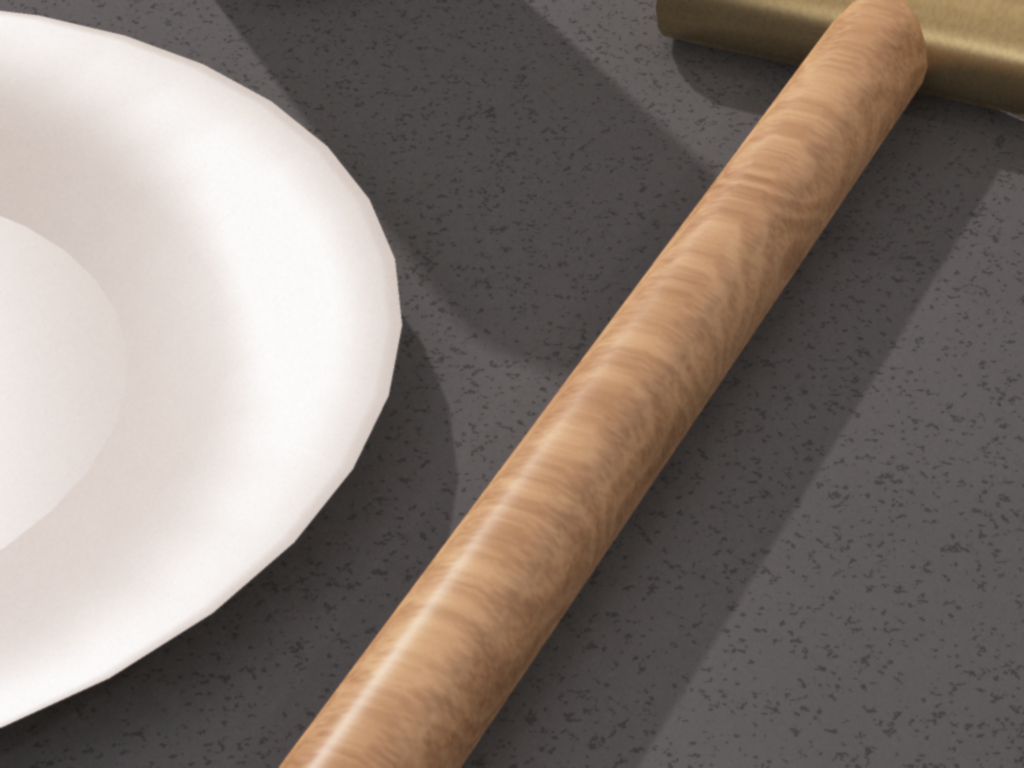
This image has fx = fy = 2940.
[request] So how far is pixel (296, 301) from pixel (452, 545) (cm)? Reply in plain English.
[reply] It comes to 9.6 cm.
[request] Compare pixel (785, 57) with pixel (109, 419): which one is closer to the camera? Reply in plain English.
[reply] Pixel (109, 419), I think.
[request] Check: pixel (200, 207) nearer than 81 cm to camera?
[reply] Yes
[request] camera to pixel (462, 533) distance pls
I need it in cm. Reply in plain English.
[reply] Close to 52.7 cm.
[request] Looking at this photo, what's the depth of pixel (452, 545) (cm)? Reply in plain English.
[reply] Pixel (452, 545) sits about 52.5 cm away.
